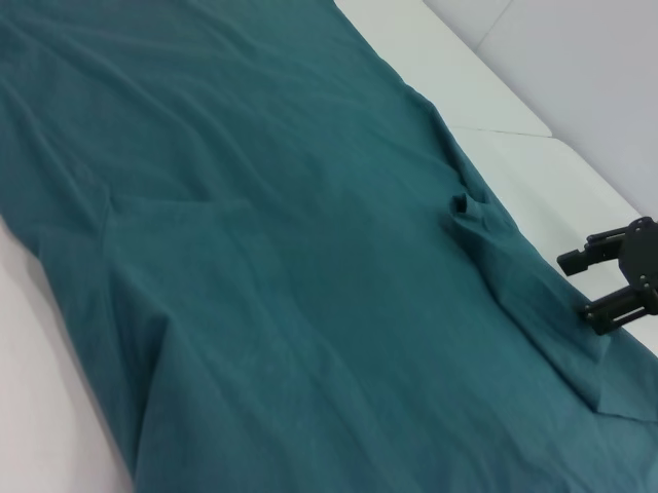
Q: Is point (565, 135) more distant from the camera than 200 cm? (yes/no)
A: no
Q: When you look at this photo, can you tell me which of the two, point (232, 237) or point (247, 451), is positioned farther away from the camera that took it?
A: point (232, 237)
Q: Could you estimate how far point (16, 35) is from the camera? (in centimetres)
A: 38.8
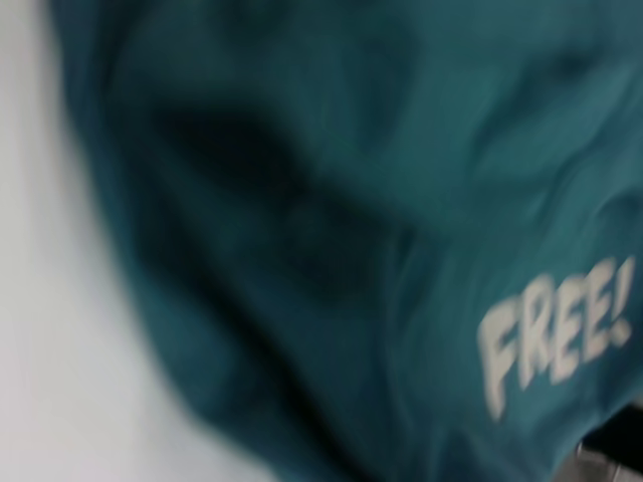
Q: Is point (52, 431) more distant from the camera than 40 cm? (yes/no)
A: no
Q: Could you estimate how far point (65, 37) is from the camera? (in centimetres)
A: 14.6
